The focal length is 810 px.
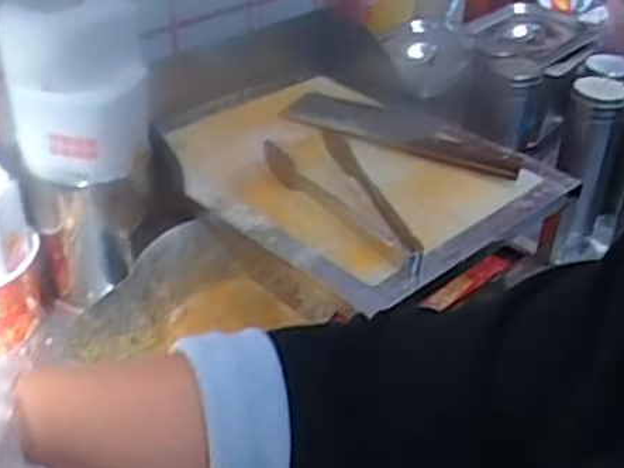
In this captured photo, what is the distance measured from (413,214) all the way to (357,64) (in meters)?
0.300

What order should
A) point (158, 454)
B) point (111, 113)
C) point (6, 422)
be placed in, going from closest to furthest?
1. point (6, 422)
2. point (158, 454)
3. point (111, 113)

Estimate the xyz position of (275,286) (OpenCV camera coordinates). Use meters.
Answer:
(-0.040, 0.057, 0.880)

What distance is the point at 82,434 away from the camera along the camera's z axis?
0.356m

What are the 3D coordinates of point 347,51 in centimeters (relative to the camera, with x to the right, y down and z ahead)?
(4.5, -23.1, 102.8)

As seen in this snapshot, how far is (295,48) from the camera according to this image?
1.025m

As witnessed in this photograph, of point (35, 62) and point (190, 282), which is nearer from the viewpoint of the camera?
point (35, 62)

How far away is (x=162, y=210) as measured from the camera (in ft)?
2.856

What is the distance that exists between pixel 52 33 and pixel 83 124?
8.7 centimetres

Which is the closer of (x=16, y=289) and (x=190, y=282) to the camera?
(x=16, y=289)

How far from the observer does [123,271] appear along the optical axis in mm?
883

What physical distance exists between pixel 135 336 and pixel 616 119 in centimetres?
56.1

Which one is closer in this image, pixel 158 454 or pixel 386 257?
pixel 158 454

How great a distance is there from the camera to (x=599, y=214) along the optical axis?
0.981 m

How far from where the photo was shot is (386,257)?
75.5 cm

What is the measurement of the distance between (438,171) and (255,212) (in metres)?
0.214

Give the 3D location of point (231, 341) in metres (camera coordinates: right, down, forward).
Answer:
(-0.039, 0.052, 0.390)

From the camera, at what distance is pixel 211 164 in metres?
0.883

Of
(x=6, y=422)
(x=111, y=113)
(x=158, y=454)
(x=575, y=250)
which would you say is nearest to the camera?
(x=6, y=422)

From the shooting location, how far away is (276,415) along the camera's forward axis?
0.370m

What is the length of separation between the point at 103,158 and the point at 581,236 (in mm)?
566

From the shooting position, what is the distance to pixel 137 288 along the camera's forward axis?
792 mm

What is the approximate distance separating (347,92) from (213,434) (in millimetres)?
713
